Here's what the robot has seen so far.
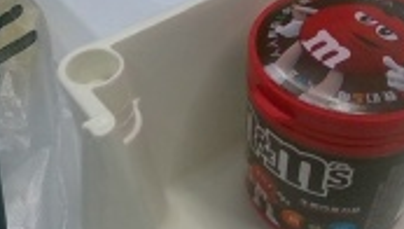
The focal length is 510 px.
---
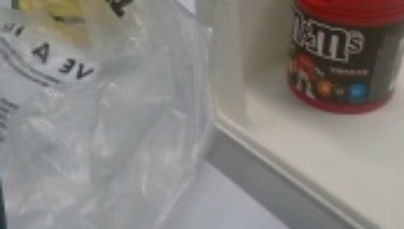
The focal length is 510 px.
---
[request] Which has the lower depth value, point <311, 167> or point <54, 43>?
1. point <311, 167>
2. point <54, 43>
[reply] 1.
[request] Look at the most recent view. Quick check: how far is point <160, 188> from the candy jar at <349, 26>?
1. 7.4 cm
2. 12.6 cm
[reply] 2.
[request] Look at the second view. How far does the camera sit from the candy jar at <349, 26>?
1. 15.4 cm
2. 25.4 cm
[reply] 2.
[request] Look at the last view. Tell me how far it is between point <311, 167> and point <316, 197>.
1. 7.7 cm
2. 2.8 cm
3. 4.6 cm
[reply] 3.
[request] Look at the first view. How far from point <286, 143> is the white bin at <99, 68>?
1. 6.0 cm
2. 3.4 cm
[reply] 1.
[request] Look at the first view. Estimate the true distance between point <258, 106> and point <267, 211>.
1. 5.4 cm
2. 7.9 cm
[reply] 1.
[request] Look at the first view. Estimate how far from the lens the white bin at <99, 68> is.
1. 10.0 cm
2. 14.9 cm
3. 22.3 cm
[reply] 2.
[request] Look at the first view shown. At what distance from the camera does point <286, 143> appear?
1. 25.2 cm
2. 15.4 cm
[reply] 2.
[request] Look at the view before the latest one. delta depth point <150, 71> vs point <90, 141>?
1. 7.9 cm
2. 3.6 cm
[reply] 2.
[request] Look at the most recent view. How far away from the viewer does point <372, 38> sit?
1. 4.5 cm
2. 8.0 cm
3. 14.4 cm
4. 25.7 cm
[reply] 4.
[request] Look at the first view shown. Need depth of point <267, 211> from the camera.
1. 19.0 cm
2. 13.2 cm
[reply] 1.
